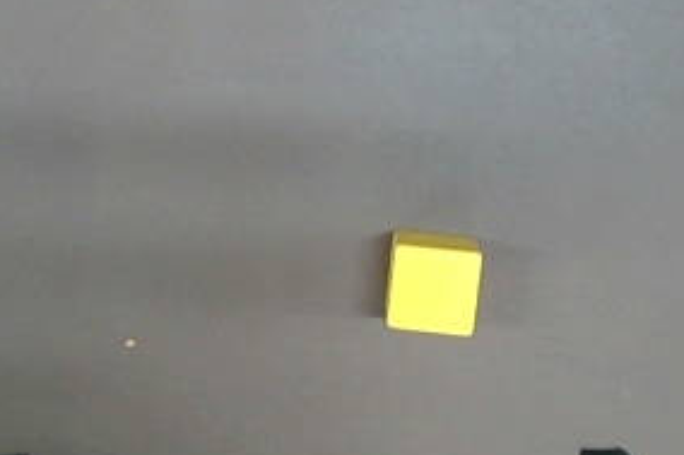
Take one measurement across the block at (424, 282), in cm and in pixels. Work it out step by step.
Actual size: about 5.3 cm
Endpoints: (387, 279), (481, 288)
Size in pixels = sqrt((481 - 387)^2 + (288 - 279)^2) = 94 px
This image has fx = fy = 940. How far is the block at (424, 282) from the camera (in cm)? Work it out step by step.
Distance = focal length * actual size / size in pixels = 940 * 5.3 / 94 = 53.0 cm
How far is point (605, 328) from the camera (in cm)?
57.8
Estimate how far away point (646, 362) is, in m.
0.579
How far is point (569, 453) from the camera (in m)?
0.583
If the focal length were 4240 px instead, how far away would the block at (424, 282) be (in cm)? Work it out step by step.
Distance = focal length * actual size / size in pixels = 4240 * 5.3 / 94 = 239.1 cm
